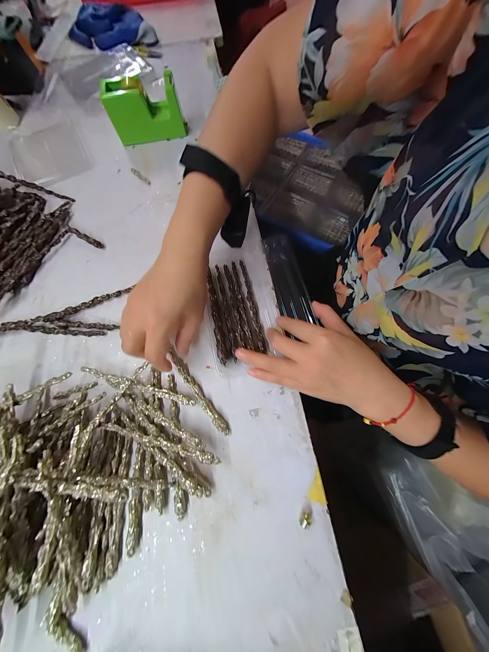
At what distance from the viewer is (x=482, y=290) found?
0.542 feet

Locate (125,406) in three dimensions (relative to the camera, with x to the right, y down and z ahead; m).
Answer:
(-0.153, 0.103, 0.273)

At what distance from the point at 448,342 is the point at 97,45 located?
3.150 feet

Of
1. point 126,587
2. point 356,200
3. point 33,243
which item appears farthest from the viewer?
point 356,200

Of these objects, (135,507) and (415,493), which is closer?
(135,507)

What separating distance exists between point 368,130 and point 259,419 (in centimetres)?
36.7

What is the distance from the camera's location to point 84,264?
34.5 centimetres

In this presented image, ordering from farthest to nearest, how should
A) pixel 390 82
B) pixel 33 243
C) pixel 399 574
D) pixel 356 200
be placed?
pixel 356 200, pixel 399 574, pixel 33 243, pixel 390 82

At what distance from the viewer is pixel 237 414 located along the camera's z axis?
267mm

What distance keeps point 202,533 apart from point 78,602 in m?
0.127

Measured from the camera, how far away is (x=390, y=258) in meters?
0.232

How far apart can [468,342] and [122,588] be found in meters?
0.407

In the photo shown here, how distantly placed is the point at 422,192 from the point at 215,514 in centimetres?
38.6

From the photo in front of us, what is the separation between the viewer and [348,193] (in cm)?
78.2

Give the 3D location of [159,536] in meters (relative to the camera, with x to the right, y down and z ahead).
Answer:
(-0.093, 0.230, 0.231)

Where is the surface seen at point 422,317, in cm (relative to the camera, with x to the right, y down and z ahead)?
(17.3, -0.8, 20.6)

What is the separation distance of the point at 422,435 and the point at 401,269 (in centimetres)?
17.9

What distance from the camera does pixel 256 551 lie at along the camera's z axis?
22.2 centimetres

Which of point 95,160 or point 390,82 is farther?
point 95,160

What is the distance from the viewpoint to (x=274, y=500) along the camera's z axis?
0.235m

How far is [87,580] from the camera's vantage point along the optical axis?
0.209 m

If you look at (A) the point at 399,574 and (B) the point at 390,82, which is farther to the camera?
(A) the point at 399,574

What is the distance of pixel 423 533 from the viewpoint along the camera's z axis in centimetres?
39.4
